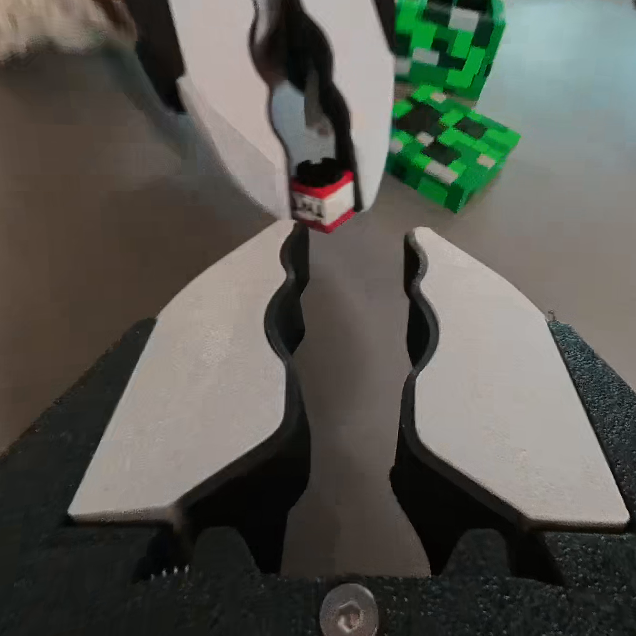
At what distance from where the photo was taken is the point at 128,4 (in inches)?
5.95

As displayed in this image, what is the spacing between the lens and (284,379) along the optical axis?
0.083m

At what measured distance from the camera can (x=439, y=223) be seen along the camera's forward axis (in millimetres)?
240

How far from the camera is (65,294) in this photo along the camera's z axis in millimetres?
201

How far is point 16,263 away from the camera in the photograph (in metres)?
0.208

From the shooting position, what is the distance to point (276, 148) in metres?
0.157

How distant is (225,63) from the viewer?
6.13 inches

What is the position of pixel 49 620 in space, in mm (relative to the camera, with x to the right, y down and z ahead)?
(-27, 31, 58)

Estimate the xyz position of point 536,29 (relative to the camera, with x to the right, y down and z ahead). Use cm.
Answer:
(17.9, -23.8, 37.8)

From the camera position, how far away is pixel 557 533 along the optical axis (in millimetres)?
62

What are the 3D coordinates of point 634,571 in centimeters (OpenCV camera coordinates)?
(3.6, 2.8, 5.8)

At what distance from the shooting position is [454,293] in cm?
9.8
